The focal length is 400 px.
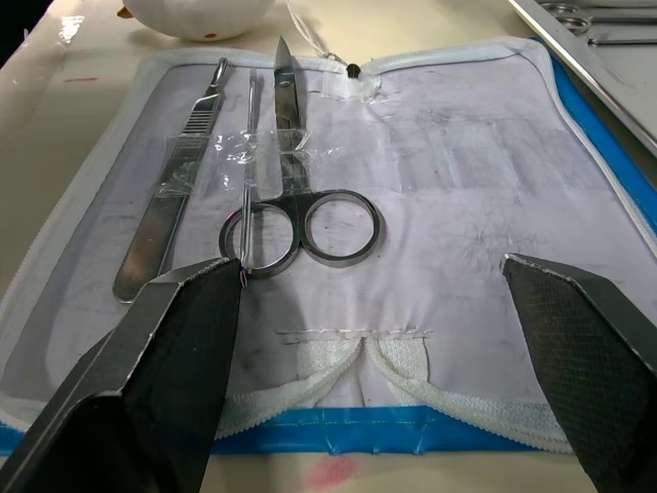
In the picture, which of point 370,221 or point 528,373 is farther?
point 370,221

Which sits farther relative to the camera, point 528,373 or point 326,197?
point 326,197

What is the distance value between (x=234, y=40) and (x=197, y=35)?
0.020 m

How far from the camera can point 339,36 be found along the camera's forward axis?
0.202 m

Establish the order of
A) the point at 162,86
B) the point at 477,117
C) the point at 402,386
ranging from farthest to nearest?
the point at 162,86
the point at 477,117
the point at 402,386

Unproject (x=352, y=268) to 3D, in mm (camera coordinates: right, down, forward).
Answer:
(6, 6, 104)

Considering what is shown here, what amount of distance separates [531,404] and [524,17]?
7.89 inches

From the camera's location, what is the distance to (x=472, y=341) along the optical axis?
0.091 m

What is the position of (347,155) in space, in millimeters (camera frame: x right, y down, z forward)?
(6, -29, 131)

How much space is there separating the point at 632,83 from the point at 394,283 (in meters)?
0.133

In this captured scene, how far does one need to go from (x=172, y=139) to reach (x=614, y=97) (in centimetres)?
15.4

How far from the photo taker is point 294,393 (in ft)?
0.269

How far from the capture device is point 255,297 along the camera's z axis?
0.326ft

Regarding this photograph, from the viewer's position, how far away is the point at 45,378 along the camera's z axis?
84mm

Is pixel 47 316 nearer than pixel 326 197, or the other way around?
pixel 47 316

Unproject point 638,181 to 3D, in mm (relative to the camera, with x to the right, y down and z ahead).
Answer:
(91, -19, 117)

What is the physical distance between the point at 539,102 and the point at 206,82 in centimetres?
13.1

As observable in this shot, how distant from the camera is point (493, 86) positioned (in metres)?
0.155

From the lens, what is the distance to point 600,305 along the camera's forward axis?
0.067 metres

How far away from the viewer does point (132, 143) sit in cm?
14.2

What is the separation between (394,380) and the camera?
0.271 ft

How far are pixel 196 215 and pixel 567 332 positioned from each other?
0.096m

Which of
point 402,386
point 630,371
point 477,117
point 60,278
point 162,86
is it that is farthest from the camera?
point 162,86
